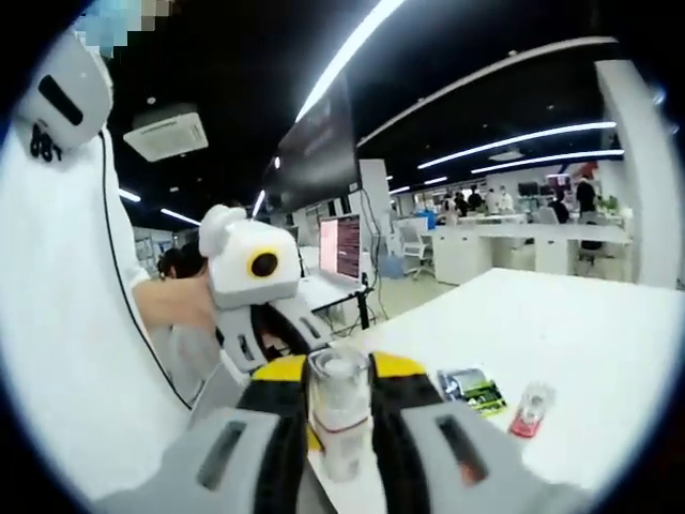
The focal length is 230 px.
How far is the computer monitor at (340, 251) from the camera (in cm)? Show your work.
Actual size: about 21.1 cm
Edge pixels: (340, 216), (340, 273)
Apparent size = 273 - 216 = 57 px
Distance = focal length * actual size / apparent size = 230 * 21.1 / 57 = 85.1 cm
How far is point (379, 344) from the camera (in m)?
0.603
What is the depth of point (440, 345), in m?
0.524
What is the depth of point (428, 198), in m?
5.264
